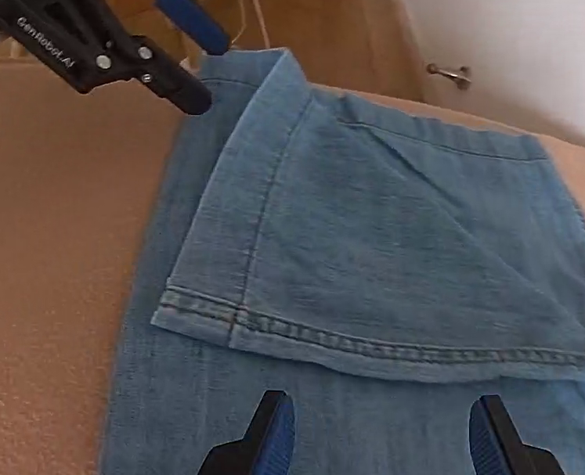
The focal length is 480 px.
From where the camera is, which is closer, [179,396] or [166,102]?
[179,396]

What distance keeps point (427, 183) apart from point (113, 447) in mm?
208

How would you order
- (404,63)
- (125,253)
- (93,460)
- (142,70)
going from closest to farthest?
(93,460), (125,253), (142,70), (404,63)

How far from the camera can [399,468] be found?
0.152m

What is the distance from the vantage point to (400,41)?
1.110 metres

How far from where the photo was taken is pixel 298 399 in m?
0.162

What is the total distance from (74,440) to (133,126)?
0.529 feet

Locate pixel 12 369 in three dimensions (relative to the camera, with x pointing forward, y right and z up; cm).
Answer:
(15.6, -10.9, -4.6)

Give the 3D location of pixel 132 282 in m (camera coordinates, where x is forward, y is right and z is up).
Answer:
(0.183, -0.064, -0.017)

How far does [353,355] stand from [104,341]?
9.5 cm

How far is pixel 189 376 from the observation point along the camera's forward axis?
162 mm

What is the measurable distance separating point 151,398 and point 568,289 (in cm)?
21.3

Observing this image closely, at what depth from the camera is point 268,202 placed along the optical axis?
22.7cm

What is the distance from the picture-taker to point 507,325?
198 millimetres

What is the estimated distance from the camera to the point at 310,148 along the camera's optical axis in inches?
10.30

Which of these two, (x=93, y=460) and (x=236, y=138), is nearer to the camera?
(x=93, y=460)

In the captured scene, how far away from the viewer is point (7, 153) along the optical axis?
0.218 meters

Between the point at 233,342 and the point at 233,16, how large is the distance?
112.4cm

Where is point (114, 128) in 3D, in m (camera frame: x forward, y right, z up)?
(0.240, -0.096, 0.059)

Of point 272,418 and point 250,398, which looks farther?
point 250,398

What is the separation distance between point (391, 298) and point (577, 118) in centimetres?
39.9

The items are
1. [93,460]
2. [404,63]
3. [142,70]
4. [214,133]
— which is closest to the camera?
[93,460]

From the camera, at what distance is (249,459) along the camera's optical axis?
3.33 inches
